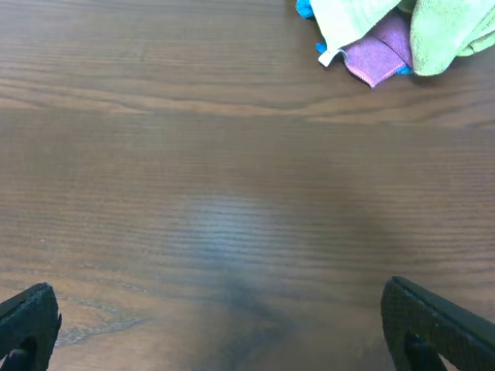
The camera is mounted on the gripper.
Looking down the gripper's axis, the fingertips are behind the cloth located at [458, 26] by 0.243 m.
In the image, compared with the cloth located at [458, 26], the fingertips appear lower.
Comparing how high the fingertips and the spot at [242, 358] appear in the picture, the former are higher.
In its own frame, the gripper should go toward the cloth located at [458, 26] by 0.209 m right and 0.076 m up.
